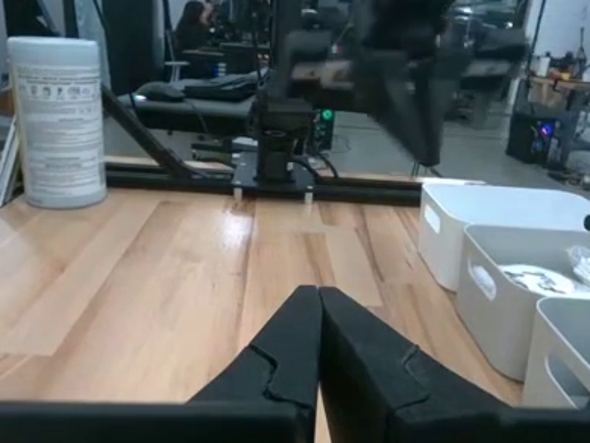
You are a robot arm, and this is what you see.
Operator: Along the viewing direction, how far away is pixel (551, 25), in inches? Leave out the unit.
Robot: 174.3
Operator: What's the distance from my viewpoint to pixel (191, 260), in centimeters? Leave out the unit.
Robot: 51.8
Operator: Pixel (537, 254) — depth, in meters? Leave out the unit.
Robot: 0.472
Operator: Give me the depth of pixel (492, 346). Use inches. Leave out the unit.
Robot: 15.4
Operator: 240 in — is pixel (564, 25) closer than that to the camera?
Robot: Yes.
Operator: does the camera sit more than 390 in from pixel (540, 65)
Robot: No.
